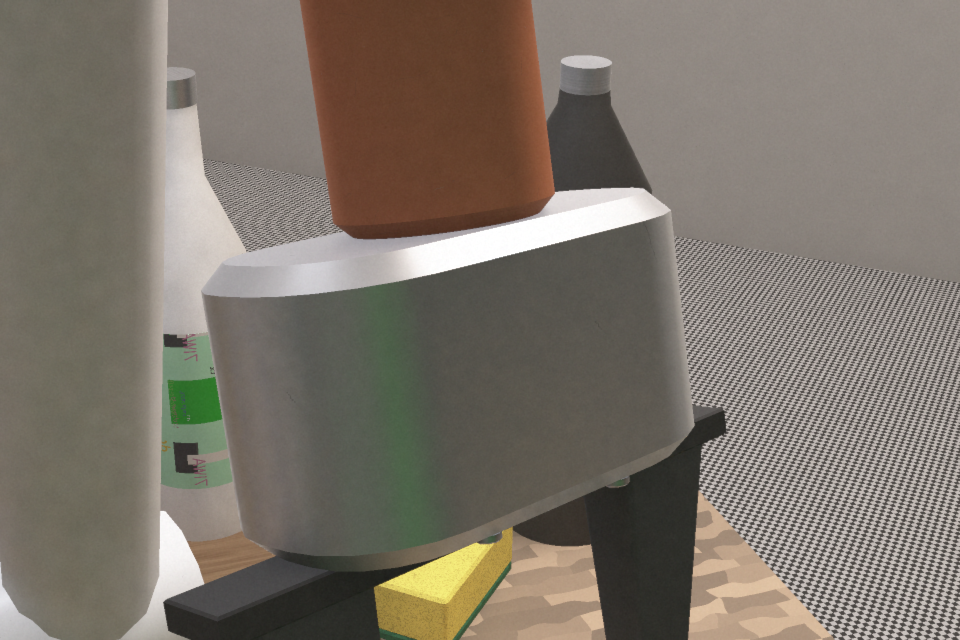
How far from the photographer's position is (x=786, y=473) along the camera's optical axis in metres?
2.310

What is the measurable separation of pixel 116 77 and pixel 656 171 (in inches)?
113.48

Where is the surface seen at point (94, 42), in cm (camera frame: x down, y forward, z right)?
(-7.8, 38.8, -10.8)

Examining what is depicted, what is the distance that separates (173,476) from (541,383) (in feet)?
2.245

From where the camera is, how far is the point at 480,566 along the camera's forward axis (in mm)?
827

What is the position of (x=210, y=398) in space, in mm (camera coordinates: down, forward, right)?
(49, 865, -168)

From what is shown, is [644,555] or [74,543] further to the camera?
[74,543]

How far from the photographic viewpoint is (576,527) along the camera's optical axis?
90.2 centimetres

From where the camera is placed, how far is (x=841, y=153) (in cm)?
303.4

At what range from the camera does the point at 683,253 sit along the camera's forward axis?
317.1cm

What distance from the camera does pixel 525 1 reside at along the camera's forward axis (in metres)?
0.244

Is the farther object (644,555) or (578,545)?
(578,545)

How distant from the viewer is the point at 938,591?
202.0 cm

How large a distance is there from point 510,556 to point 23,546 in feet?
1.368

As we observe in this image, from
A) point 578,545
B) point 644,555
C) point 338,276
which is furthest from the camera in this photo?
point 578,545

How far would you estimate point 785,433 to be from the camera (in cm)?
243.1

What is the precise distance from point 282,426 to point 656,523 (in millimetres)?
99

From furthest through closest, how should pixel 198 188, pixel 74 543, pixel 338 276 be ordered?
1. pixel 198 188
2. pixel 74 543
3. pixel 338 276

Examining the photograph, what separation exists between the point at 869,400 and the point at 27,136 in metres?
2.314

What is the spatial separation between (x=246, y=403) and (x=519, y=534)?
70.4 centimetres

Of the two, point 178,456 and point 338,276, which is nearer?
point 338,276

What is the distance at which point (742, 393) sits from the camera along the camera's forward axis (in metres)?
2.563

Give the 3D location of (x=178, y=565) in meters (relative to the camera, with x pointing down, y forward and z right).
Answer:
(0.100, 0.564, -0.123)
